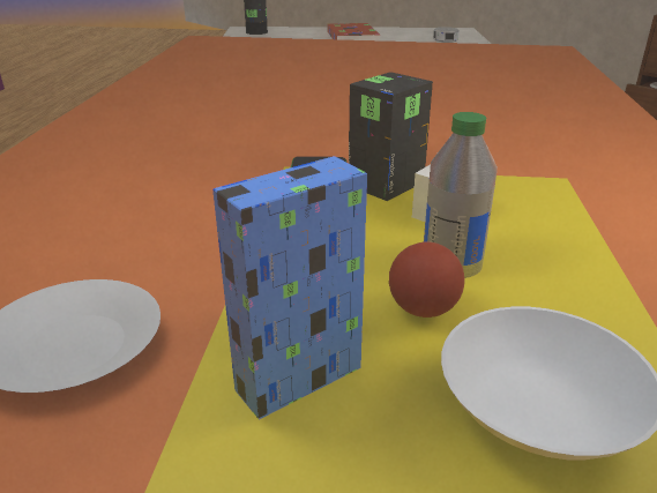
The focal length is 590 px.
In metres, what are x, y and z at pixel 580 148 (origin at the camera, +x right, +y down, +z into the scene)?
(0.382, -0.149, 0.895)

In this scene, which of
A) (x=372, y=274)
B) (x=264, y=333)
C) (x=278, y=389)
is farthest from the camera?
(x=372, y=274)

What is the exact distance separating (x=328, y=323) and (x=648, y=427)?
221mm

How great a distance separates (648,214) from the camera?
70.7 centimetres

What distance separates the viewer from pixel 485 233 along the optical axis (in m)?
0.575

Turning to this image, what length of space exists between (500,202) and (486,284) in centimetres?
19.0

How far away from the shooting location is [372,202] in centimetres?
73.4

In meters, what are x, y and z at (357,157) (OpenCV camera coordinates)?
(0.036, -0.111, 0.743)

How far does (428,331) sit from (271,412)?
15.9 centimetres

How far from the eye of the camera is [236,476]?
38.8cm

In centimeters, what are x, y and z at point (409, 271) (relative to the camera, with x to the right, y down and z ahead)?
(6.8, 2.1, 49.9)

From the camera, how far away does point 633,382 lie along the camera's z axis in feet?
1.400

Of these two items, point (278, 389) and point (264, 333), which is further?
point (278, 389)

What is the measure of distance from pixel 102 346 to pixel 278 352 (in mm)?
173

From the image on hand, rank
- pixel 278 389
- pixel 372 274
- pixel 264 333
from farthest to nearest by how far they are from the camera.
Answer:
pixel 372 274, pixel 278 389, pixel 264 333

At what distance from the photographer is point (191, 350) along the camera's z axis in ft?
1.627

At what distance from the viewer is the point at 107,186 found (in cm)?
77.6

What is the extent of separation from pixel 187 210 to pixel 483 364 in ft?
1.337

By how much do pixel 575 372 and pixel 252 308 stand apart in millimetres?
260

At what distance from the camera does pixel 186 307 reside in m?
0.547

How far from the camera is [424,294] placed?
0.494 m

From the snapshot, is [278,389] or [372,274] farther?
[372,274]
